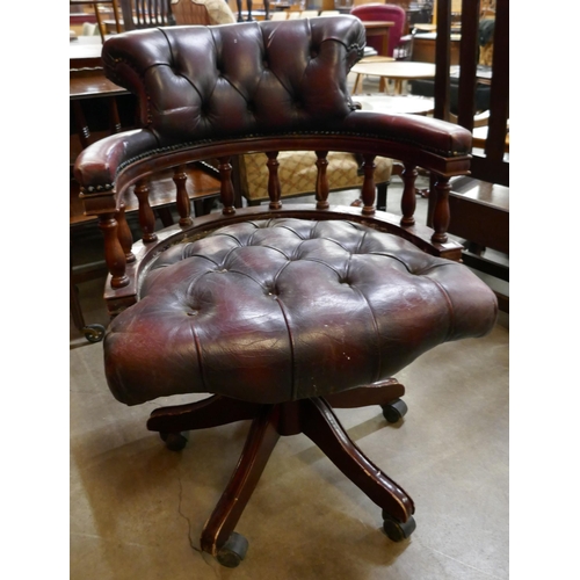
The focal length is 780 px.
Operator: Does the chair seat cushion located at 289,312 fall at a range of less than 0.7 m from the camera?
A. No
B. Yes
Robot: A
Operator: From the camera's viewpoint, is the burgundy leather chair located at 274,256 closer in than the spindle back rail located at 260,135?
A. No
B. Yes
Robot: B
Operator: Is the patterned fabric cushion located at 306,173 nearer the camera than the chair back rest located at 237,77, or is it the reverse?
A. the chair back rest
B. the patterned fabric cushion
Robot: A
Operator: How far away does the swivel chair base sit from the point where this was shot?
A. 1.26 m
B. 2.49 m
C. 1.77 m
Robot: A
Operator: What's the range from the camera to point 296,497?
A. 1.32 m
B. 0.89 m
C. 0.60 m
Robot: A
